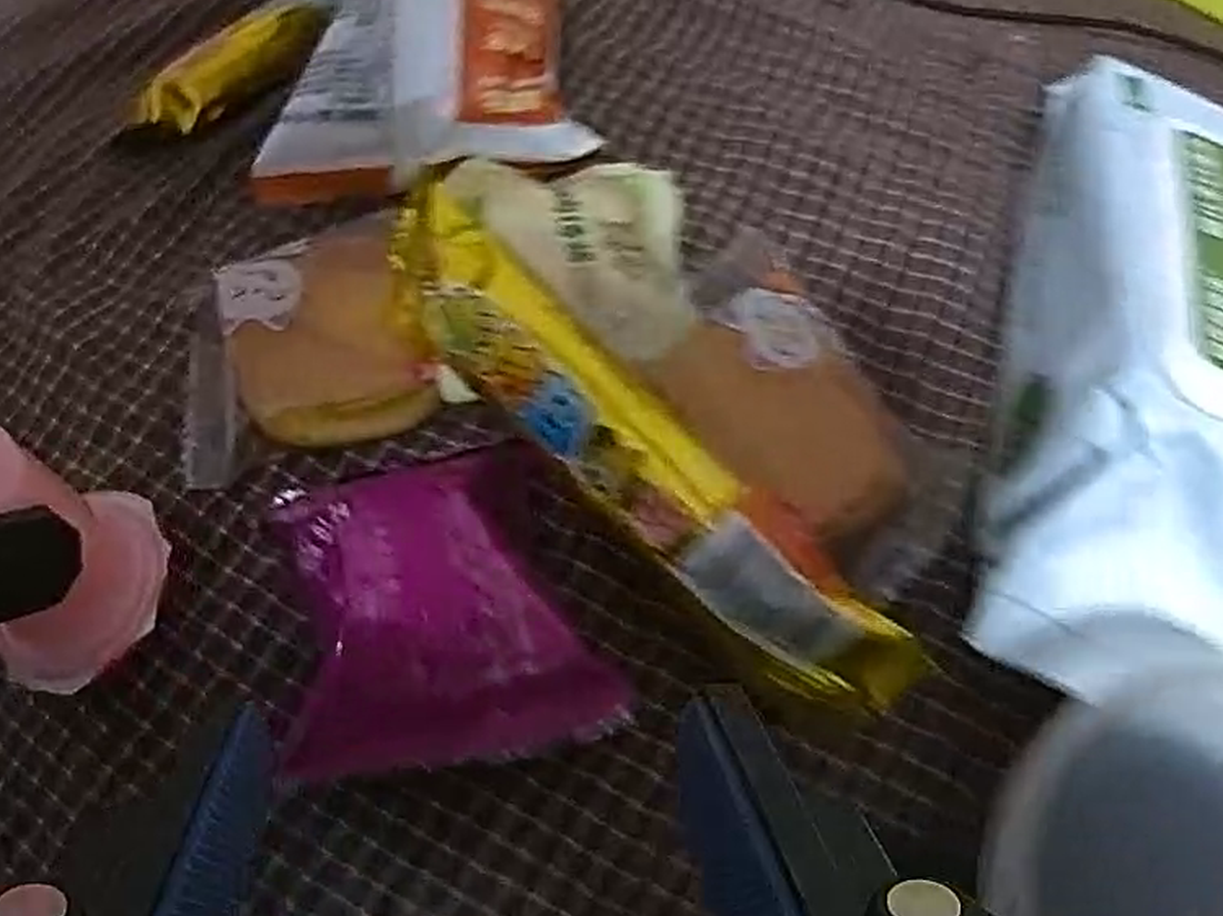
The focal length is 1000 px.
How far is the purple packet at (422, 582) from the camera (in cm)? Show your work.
True size ≈ 5.4 cm
Opposite edges: (398, 472), (462, 761)
Apparent size = √((462 − 398)² + (761 − 472)²) = 296 px
Distance from the camera = focal length × true size ÷ apparent size = 1000 × 5.4 ÷ 296 = 18.2 cm
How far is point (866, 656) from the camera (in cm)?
16.1
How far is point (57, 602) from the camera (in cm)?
16.9
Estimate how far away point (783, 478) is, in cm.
18.7
